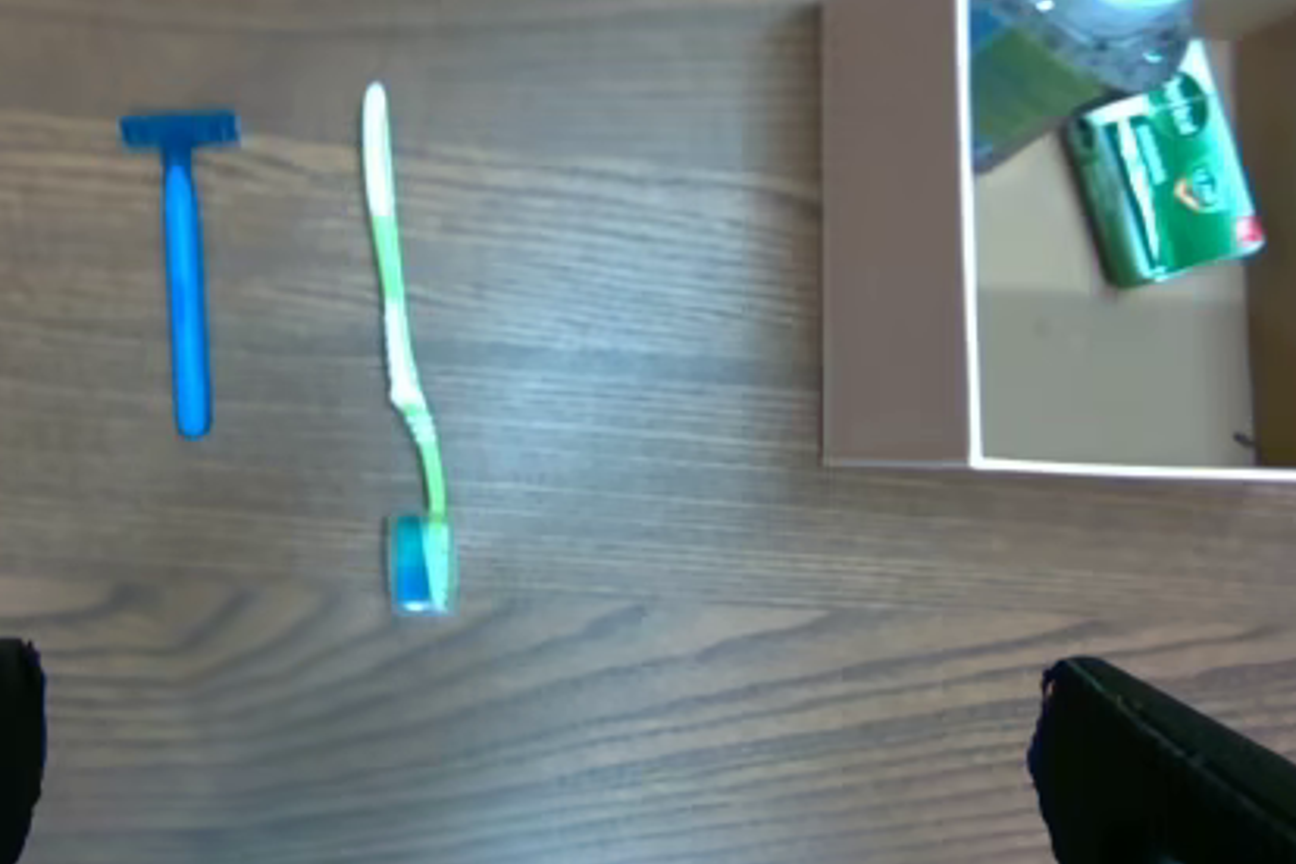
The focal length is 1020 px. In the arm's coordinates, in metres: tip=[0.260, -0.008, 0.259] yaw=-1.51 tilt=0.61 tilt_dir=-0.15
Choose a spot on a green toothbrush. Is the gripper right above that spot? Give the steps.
Green toothbrush: pixel (421, 533)
Spot straight below the gripper: (429, 527)
Offset right in the image ~ -0.002 m
Offset up in the image ~ -0.002 m
Image right, in the arm's axes = (cos(yaw), sin(yaw)) = (cos(-1.51), sin(-1.51)) = (0.061, -0.998)
Image up, in the arm's axes = (-sin(yaw), cos(yaw)) = (0.998, 0.061)
Move = offset right * image right + offset up * image up = -0.002 * (0.061, -0.998) + (-0.002) * (0.998, 0.061) = (-0.002, 0.002) m
New position = tip + move = (0.260, -0.008) + (-0.002, 0.002) = (0.258, -0.006) m
Distance to move = sqrt((-0.002)**2 + 0.002**2) = 0.003 m
Lined up (within 0.02 m)? 0.003 < 0.02, so yes
